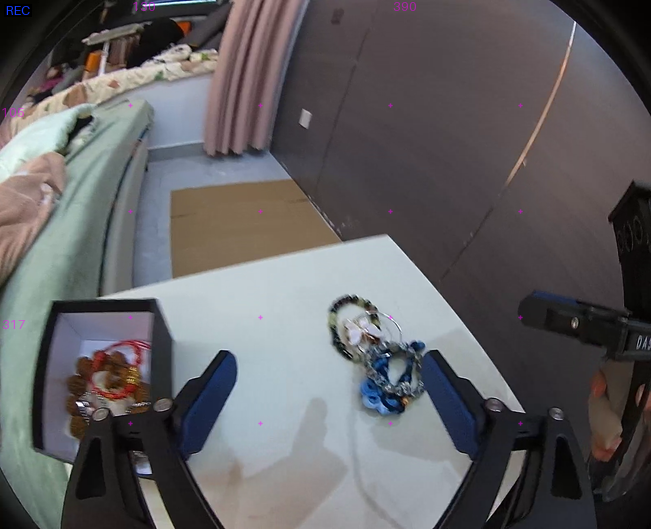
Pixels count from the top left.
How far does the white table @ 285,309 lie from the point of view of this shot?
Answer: about 0.234m
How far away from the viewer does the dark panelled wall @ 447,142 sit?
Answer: about 0.544m
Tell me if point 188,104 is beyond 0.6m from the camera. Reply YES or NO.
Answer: YES
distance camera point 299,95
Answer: about 1.077m
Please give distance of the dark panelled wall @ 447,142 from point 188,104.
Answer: about 1.418m
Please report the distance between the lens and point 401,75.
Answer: about 0.575m
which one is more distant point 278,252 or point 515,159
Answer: point 278,252
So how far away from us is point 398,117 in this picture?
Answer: about 0.651m
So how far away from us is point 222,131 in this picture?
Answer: about 1.172m
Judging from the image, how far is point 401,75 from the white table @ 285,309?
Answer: about 0.827m
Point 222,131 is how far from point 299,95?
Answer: about 0.487m
